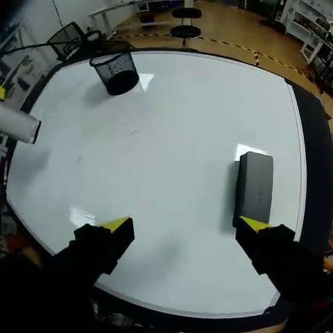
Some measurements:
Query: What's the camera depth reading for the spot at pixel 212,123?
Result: 24.1 centimetres
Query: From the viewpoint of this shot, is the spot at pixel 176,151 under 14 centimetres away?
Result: No
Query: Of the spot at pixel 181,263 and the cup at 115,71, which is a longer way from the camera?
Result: The cup at 115,71
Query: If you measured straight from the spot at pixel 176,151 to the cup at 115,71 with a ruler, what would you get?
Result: 19.8 centimetres
